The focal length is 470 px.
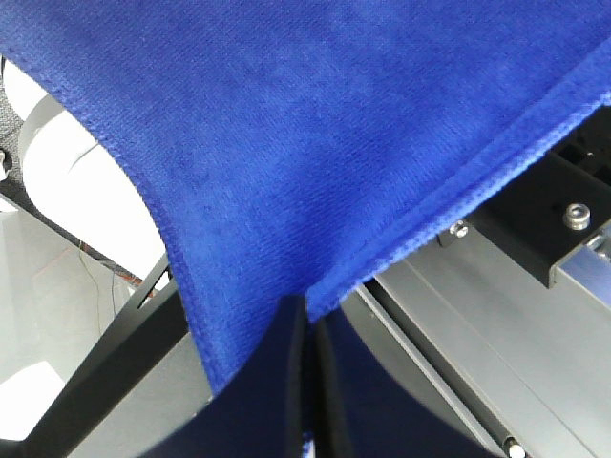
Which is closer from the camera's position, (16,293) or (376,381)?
(376,381)

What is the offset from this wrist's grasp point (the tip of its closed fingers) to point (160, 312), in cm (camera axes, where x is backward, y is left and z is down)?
(-13.9, 7.8, 2.6)

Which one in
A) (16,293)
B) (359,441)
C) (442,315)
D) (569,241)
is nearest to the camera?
(359,441)

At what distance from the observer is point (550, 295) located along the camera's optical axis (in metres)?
0.29

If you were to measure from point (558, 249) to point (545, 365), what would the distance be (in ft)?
0.37

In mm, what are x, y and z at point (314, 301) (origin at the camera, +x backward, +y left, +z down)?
(-111, -3, 22)

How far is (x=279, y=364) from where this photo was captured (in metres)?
0.08

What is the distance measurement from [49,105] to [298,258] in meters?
0.34

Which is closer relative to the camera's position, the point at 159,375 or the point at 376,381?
the point at 376,381

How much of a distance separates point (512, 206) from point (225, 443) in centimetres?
18.7

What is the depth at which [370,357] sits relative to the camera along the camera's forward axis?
0.09 m

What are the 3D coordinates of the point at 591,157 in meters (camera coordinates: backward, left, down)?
(-0.343, -0.207, -0.036)

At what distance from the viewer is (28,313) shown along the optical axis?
2.560 ft

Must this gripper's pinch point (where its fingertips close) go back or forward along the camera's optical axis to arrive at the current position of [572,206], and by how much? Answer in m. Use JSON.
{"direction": "forward", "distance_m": 0.077}

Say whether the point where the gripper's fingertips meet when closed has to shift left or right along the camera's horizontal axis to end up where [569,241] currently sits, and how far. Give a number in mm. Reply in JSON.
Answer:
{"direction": "right", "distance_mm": 109}

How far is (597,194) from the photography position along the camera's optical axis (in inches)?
7.86

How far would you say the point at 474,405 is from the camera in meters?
0.29

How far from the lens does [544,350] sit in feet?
0.92

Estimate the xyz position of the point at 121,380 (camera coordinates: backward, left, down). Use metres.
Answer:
(-0.243, 0.093, 0.088)

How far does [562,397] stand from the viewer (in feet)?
0.86

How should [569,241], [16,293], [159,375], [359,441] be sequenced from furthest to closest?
[16,293], [159,375], [569,241], [359,441]

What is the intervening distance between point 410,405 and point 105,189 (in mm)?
396

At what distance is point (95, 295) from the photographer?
2.927ft

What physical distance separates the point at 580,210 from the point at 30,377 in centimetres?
75.2

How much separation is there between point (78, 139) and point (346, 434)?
38.0 centimetres

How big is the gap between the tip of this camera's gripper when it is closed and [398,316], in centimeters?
23.6

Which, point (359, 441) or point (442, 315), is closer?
point (359, 441)
